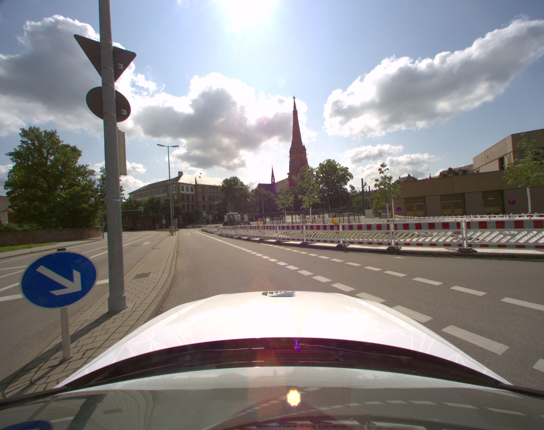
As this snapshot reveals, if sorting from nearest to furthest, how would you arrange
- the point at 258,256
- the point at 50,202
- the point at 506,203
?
the point at 258,256
the point at 506,203
the point at 50,202

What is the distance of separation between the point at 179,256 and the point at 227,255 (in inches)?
94.1

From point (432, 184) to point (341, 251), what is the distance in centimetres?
1801

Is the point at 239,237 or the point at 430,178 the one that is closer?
the point at 239,237

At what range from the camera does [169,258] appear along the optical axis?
26.6 ft

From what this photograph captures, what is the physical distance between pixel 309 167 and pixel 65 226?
155 ft

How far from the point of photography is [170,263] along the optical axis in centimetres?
690

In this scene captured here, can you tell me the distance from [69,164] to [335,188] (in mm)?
69273

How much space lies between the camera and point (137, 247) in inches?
634

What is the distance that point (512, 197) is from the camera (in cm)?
1760

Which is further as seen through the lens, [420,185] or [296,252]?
[420,185]

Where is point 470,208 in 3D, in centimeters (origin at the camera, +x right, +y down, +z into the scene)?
(1812, -48, 1899)

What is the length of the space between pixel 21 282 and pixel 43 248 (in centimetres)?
2539

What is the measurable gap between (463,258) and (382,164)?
11504 mm

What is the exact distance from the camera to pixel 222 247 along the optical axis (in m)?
11.8

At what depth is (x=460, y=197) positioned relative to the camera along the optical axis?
1957 cm

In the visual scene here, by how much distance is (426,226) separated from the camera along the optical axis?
7.59 m

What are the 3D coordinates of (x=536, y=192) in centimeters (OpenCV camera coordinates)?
(2170, -174, 1692)

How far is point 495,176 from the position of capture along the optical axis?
18.1 m

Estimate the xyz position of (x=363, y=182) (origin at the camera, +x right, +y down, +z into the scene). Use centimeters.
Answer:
(1387, -486, 3225)

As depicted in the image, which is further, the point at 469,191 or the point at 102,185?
the point at 102,185

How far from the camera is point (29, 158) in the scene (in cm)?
3740

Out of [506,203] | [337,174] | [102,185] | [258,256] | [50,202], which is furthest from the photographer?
[337,174]
